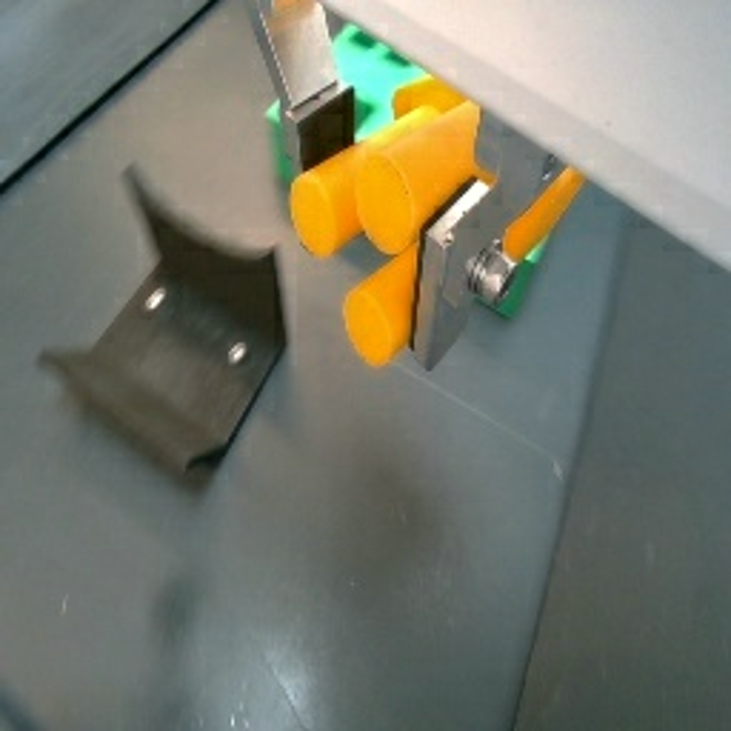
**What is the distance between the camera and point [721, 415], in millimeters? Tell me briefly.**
Point [721, 415] appears at a camera distance of 240 mm.

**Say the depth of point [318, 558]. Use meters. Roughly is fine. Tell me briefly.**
The estimated depth of point [318, 558] from the camera is 0.27 m.

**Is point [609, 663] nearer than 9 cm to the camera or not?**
No.

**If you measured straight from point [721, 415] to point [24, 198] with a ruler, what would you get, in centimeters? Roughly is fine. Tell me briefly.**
A straight line from point [721, 415] to point [24, 198] would be 53 cm long.

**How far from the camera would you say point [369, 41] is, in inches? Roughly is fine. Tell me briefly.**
The estimated depth of point [369, 41] from the camera is 17 in.

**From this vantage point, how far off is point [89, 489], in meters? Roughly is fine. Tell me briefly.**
Relative to the camera, point [89, 489] sits at a depth of 0.28 m.

